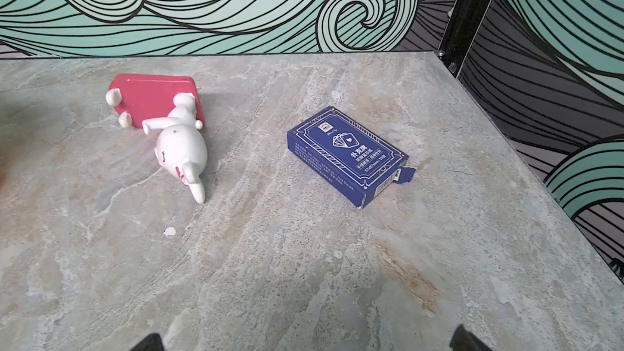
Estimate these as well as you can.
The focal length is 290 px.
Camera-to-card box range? The card box has a depth from the camera of 25.3 cm.
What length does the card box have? The length of the card box is about 9.5 cm.
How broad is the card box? To fit around the card box, the fingers should spread 6.2 cm.
